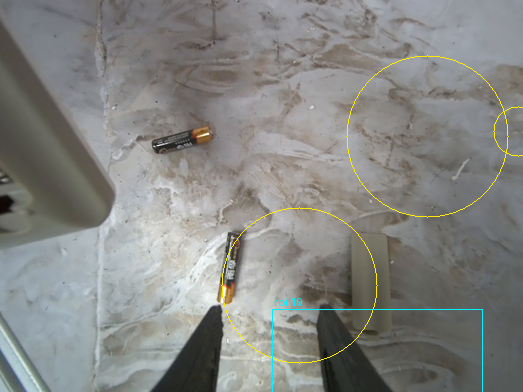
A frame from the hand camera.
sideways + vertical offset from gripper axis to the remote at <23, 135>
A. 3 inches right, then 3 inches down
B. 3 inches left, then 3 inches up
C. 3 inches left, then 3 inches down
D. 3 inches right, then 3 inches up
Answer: B
